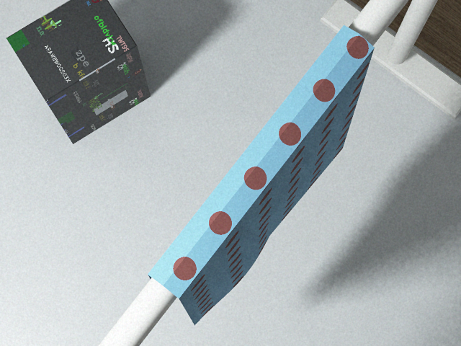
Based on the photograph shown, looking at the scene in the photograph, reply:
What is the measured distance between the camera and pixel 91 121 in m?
1.072

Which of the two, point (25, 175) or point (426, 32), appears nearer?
point (25, 175)

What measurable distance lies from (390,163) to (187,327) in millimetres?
245

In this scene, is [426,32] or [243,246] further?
[426,32]

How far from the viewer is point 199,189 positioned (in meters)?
1.098

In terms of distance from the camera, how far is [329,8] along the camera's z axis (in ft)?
3.672

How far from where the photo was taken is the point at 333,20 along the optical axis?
1116 mm

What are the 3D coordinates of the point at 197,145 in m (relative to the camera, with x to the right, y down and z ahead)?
(-0.031, -0.026, 1.106)

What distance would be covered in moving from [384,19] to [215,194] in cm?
14.6

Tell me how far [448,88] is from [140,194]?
0.309 m

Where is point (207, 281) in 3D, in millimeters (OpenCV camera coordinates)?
(-14, 69, 742)

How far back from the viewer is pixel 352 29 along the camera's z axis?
0.690 meters

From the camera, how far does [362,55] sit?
68.4 centimetres

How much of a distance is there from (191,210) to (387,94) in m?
0.219

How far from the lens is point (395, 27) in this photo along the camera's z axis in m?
1.873

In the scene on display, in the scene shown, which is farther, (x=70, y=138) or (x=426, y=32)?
(x=426, y=32)

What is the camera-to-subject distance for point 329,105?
681 millimetres
